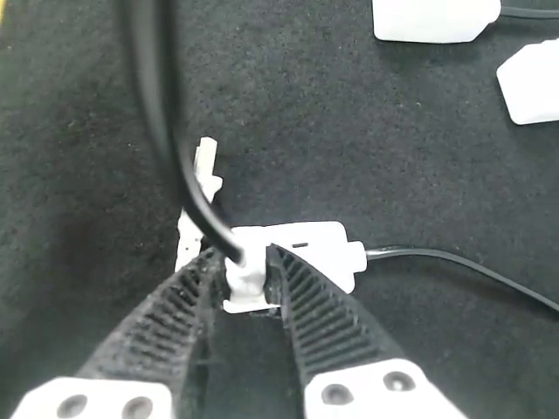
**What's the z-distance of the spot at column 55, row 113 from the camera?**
16.7 cm.

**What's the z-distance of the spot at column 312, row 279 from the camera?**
10.9 cm.

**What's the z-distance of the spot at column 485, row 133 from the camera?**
17.8 cm.

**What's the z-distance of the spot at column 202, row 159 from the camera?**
14.7 cm.

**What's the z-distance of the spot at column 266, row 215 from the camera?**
16.4 cm.

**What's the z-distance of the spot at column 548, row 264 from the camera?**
16.8 cm.

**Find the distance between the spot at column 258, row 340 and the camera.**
15.4 cm.

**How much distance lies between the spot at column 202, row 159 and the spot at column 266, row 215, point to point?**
3.6 cm.

